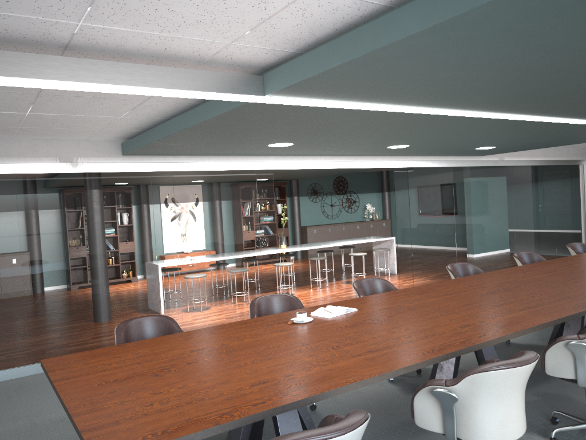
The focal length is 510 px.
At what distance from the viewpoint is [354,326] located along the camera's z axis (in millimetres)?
3011

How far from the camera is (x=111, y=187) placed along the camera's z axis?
203 inches

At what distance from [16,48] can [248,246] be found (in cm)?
402

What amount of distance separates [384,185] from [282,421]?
12793mm

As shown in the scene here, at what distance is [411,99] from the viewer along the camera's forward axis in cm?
301

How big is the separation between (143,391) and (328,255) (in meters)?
11.4

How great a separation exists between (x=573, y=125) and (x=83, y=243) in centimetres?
484

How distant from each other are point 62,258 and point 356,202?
1045 cm

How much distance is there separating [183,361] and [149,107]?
190 centimetres

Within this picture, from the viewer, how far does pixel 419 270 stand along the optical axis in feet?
24.8

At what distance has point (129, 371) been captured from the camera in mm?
2417

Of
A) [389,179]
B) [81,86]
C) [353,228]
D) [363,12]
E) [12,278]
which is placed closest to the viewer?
[363,12]

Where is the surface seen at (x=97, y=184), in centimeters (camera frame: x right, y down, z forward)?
(-196, -35, 508)

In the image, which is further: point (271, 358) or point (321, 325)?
point (321, 325)

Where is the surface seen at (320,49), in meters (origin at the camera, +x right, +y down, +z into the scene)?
(0.12, -0.76, 2.25)

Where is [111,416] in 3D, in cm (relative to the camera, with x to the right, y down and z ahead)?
(-68, 73, 189)

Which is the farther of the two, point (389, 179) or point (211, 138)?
point (389, 179)

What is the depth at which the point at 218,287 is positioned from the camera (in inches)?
228

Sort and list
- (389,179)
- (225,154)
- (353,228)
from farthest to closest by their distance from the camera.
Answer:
(389,179), (353,228), (225,154)

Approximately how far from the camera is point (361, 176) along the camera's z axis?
14610 mm

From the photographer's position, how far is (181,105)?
11.8 feet

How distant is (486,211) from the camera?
8432 mm

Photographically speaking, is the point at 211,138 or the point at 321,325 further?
the point at 211,138
